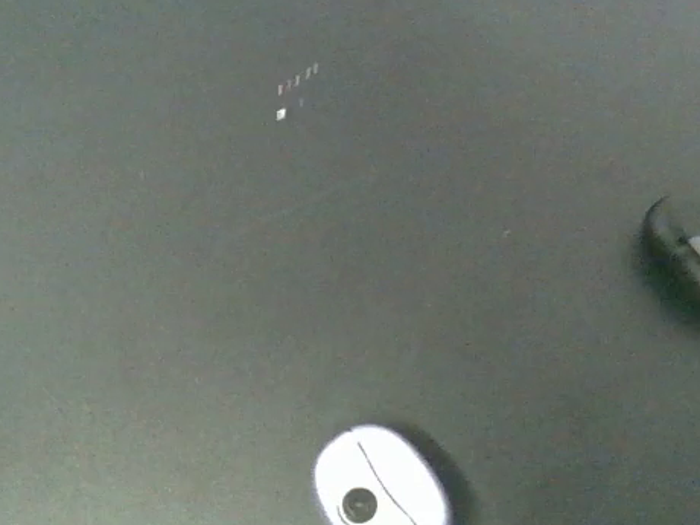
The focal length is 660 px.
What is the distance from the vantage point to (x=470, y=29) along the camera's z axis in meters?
0.42

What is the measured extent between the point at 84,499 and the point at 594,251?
0.27 m

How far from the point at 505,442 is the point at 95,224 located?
25.0 cm

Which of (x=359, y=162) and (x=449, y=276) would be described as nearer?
(x=449, y=276)

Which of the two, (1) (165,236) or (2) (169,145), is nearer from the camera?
(1) (165,236)

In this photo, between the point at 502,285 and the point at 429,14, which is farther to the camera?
the point at 429,14

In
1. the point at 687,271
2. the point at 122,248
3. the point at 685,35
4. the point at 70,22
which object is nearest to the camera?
the point at 687,271

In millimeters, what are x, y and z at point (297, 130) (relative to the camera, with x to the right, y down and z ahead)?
(-30, -77, 391)

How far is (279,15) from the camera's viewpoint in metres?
0.45

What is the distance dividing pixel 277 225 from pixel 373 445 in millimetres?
140

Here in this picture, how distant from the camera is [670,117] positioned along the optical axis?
362 millimetres

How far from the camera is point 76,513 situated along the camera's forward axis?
289mm

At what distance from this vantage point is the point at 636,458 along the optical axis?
27.0cm

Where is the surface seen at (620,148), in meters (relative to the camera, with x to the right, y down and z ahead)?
(0.147, -0.062, 0.355)

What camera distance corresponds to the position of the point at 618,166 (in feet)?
1.15

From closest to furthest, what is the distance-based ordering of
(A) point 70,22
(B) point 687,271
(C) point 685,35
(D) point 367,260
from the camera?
1. (B) point 687,271
2. (D) point 367,260
3. (C) point 685,35
4. (A) point 70,22

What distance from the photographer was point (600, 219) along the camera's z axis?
1.093ft

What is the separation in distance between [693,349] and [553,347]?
0.205 feet

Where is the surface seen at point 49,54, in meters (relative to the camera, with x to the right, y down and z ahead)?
(-0.202, -0.140, 0.455)

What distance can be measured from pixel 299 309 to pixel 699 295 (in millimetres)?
188

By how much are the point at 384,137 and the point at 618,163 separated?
0.422ft

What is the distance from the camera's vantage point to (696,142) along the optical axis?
13.84 inches

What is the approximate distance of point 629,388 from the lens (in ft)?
0.94
